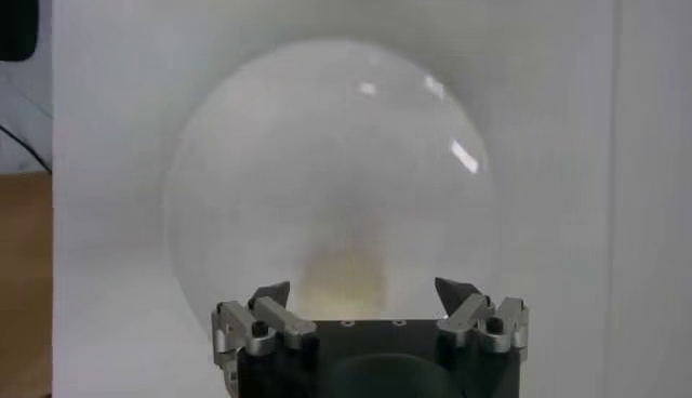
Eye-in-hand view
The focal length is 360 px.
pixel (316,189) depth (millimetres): 337
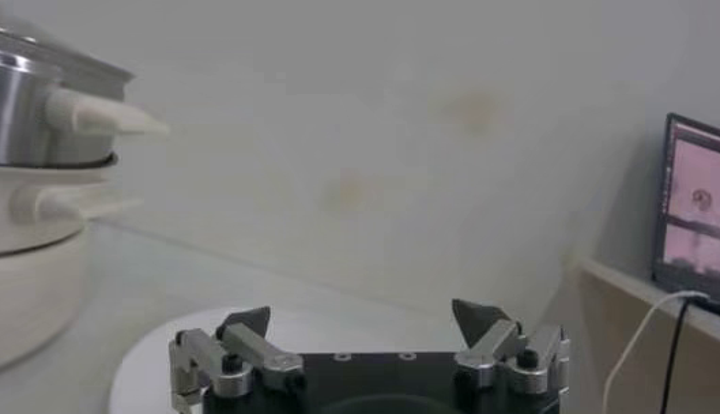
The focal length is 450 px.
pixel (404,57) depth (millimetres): 662
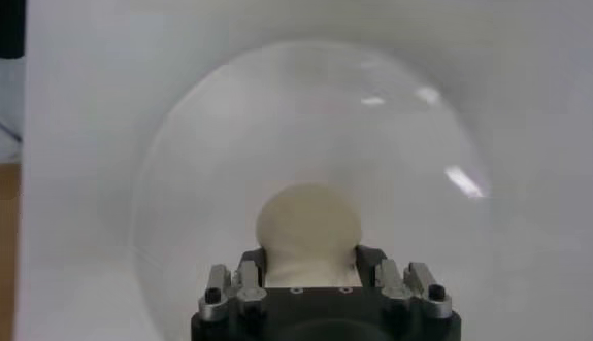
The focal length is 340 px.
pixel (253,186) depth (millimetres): 295
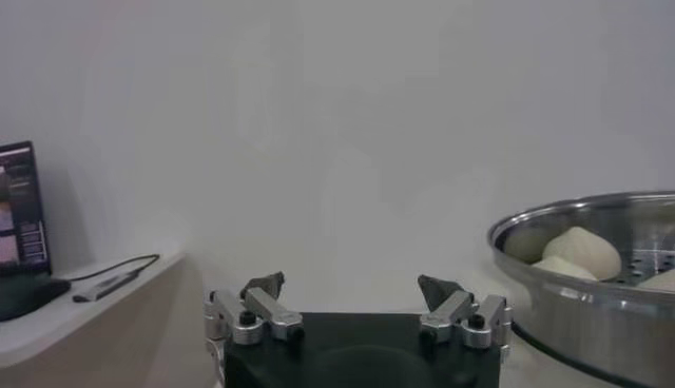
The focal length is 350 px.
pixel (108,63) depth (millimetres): 632
